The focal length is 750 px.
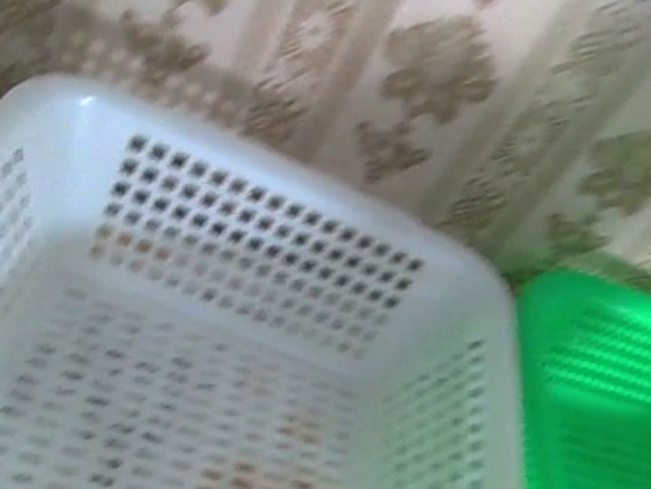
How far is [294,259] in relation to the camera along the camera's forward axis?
1.391ft

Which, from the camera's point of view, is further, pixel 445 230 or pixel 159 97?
pixel 445 230

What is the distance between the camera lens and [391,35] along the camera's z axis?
420mm

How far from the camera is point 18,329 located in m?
0.389

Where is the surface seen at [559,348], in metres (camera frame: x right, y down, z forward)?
(0.157, 0.070, 0.487)

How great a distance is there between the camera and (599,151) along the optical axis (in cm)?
44.8

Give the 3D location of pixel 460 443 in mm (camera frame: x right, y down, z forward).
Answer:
(66, 97, 356)

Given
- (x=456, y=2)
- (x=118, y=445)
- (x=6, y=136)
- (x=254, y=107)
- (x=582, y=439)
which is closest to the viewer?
(x=6, y=136)

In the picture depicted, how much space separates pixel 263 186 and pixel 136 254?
83mm

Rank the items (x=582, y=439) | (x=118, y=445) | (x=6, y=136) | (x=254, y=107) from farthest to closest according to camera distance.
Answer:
(x=582, y=439) → (x=254, y=107) → (x=118, y=445) → (x=6, y=136)

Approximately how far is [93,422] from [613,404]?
1.156 feet

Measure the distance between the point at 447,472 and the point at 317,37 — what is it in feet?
0.797

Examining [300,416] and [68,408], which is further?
[300,416]

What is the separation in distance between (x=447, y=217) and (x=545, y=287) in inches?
3.49

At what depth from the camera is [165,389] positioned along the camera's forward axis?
404 millimetres

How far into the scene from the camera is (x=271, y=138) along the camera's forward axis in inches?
18.79

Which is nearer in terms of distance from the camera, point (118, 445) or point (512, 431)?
point (512, 431)

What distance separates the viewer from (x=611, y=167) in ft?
1.492

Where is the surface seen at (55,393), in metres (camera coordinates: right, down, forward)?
(-0.128, 0.072, 0.380)

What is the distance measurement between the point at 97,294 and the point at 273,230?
0.100 meters

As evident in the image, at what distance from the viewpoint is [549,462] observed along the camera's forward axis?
35.4 cm

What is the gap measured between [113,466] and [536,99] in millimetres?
299

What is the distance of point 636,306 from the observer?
0.472 metres
